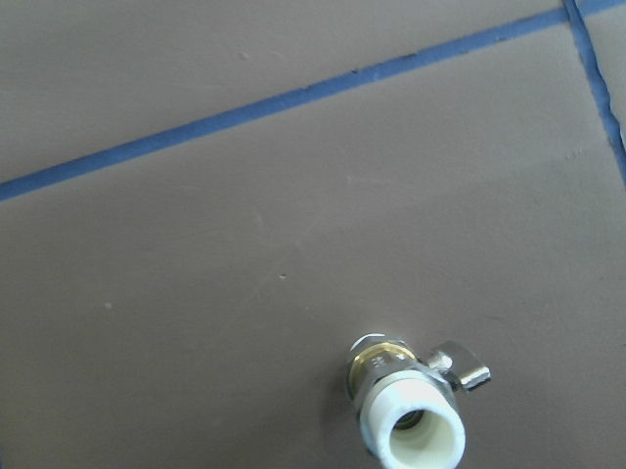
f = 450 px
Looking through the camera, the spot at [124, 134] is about 10 in away.
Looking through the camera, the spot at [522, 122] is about 10 in away.
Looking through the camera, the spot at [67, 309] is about 10 in away.
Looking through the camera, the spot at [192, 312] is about 10 in away.
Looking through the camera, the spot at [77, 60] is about 10 in away.
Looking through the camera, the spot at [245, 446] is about 10 in away.
